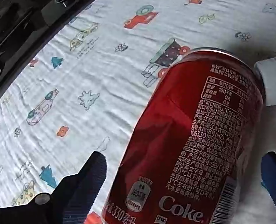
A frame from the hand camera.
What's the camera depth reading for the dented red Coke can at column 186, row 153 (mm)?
Roughly 87 mm
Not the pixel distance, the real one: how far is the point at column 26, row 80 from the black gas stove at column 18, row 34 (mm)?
Roughly 229 mm
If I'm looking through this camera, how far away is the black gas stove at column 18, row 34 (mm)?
Roughly 425 mm
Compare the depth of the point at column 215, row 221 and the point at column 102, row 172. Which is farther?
The point at column 102, row 172
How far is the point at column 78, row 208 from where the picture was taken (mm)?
Roughly 84 mm
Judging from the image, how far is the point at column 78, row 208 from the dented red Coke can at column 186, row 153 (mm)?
Roughly 52 mm
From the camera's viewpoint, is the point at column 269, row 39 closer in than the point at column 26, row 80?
Yes
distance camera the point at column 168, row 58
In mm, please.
Roughly 198 mm
